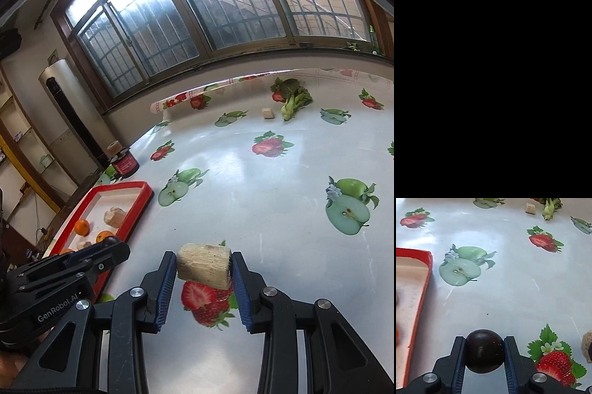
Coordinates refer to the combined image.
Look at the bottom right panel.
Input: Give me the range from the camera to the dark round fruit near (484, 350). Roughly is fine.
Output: Maybe 11 cm.
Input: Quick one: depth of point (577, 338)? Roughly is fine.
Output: It's 23 cm away.
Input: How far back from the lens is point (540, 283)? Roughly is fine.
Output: About 28 cm.
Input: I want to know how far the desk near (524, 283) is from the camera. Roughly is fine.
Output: Around 27 cm.
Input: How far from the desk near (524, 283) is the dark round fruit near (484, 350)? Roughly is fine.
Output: Estimated: 18 cm.
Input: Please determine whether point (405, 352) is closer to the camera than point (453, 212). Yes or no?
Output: yes
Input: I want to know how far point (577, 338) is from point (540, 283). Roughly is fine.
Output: My estimate is 10 cm.
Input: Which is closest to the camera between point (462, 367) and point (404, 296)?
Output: Going with point (462, 367).
